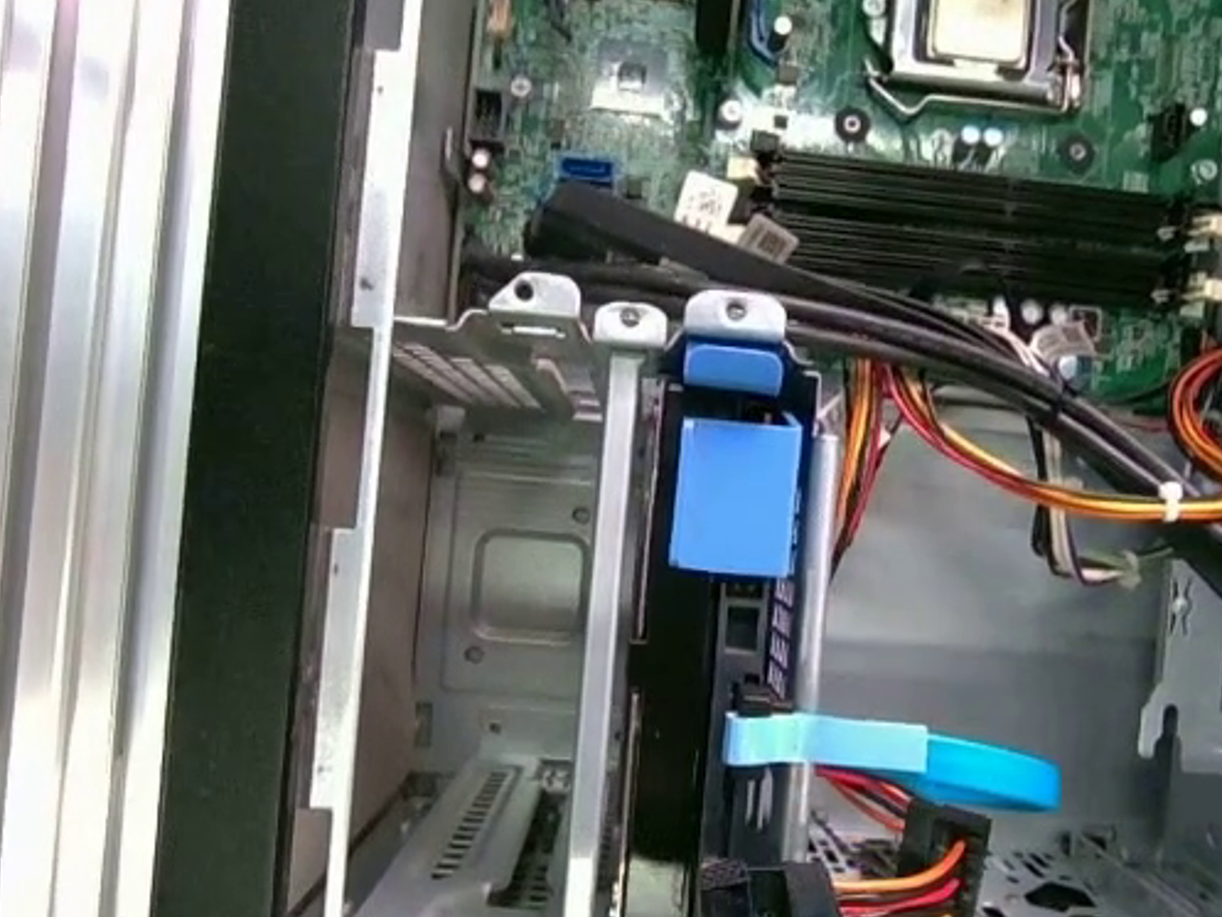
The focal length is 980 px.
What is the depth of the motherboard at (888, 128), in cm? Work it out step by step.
Physical size ≈ 24.3 cm
Endpoints: (475, 88), (1221, 162)
Size in the image = √((1221 − 475)² + (162 − 88)²) = 750 px
Depth = focal length × physical size ÷ size in the image = 980 × 24.3 ÷ 750 = 31.8 cm
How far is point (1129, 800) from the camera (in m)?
0.33
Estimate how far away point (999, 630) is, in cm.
33.1
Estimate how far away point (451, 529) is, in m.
0.31
